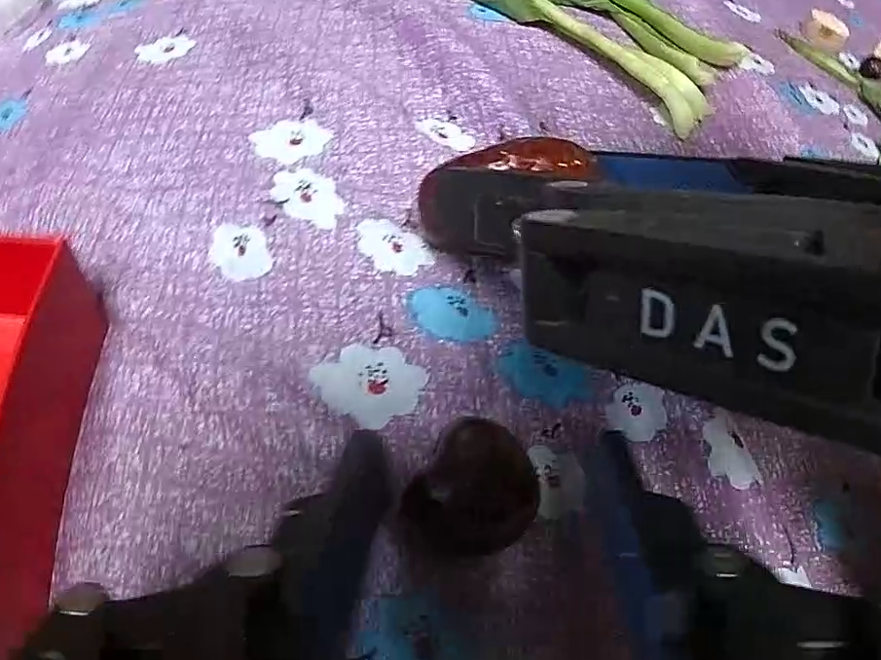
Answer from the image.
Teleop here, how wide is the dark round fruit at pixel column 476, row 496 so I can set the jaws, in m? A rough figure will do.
About 0.02 meters
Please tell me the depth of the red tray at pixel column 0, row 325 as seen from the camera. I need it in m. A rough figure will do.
About 0.12 meters
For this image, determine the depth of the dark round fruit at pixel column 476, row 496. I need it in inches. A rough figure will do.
About 4 inches
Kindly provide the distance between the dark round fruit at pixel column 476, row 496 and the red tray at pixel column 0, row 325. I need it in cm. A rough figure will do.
About 14 centimeters
